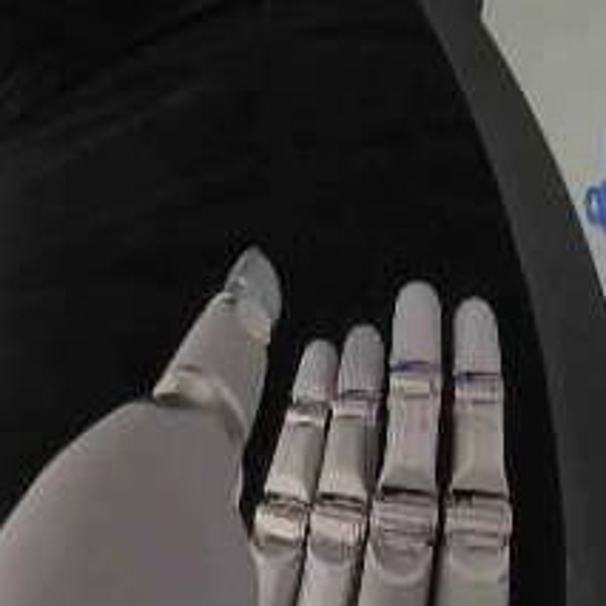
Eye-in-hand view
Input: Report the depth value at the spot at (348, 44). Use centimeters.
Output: 104.3 cm
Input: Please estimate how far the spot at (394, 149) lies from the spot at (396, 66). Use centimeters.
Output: 25.4 cm
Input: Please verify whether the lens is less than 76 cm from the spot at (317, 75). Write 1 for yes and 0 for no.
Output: 0
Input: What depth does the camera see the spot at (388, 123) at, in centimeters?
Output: 89.1 cm
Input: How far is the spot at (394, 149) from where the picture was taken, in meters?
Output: 0.856 m
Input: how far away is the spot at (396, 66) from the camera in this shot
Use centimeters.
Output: 97.2 cm
